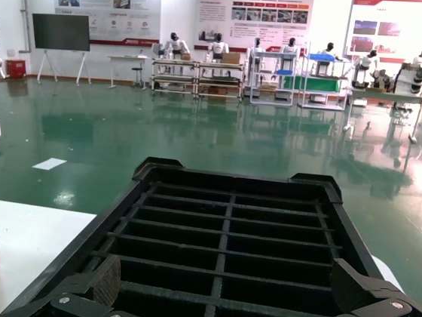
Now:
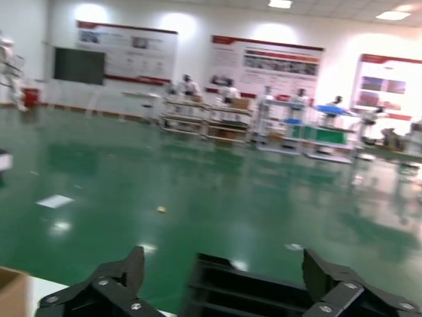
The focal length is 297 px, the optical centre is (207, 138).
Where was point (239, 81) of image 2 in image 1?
[228, 35]
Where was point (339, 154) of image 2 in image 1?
[333, 102]
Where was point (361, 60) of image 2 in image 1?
[353, 2]
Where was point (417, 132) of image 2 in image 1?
[406, 71]
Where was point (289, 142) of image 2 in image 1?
[283, 93]
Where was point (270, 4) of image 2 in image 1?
out of view
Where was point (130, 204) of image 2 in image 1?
[125, 162]
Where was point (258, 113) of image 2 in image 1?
[248, 67]
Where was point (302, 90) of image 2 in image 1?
[293, 40]
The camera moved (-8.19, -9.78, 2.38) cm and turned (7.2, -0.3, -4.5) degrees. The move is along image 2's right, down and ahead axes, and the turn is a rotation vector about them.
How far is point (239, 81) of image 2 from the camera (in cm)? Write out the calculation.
Match in image 1: (228, 35)
Lens distortion: small
With the camera's turn undone = (228, 35) rotated by (-7.2, 0.3, 4.5) degrees = (235, 77)
Disparity in x = 235 - 239 = -4 px, too small to triangulate
Depth: about 723.9 cm
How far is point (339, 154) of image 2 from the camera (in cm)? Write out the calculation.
Match in image 1: (333, 102)
Lens distortion: small
With the camera's turn undone = (333, 102) rotated by (-7.2, 0.3, 4.5) degrees = (335, 149)
Disparity in y = 149 - 154 = -5 px, too small to triangulate
Depth: about 647.0 cm
